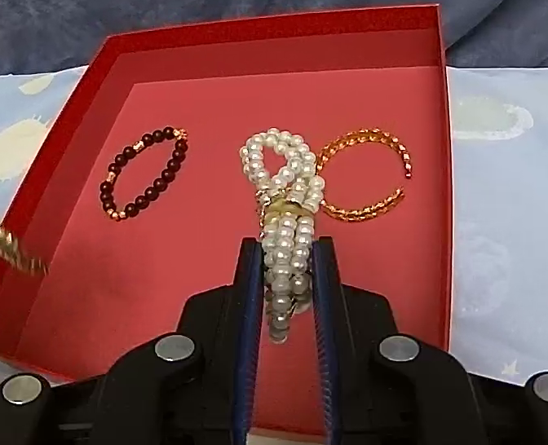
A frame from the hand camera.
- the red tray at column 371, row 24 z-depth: 29 cm.
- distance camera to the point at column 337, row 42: 31 cm.
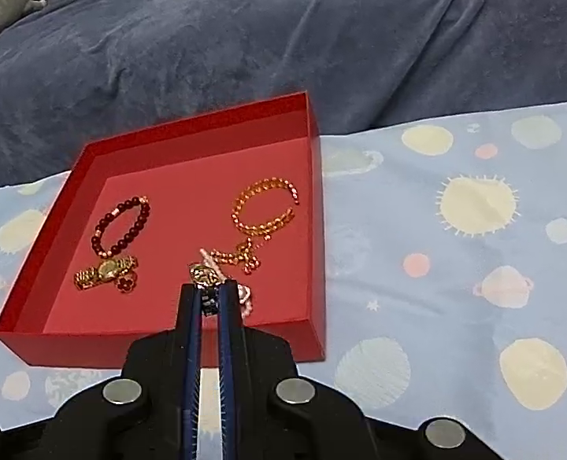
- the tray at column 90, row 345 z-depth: 30 cm.
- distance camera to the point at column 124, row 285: 38 cm.
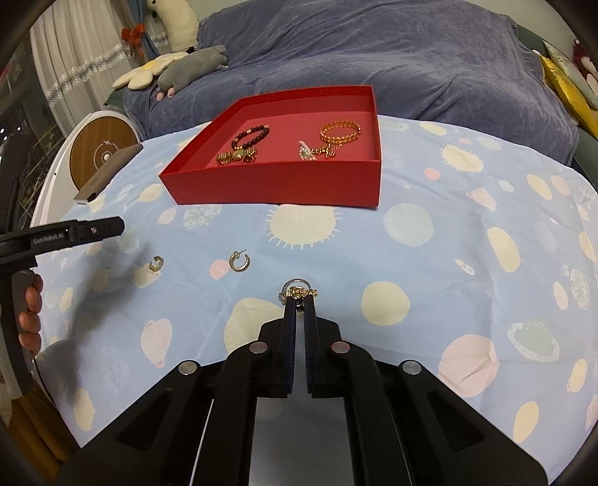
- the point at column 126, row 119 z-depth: 84 cm.
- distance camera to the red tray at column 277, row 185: 20 cm.
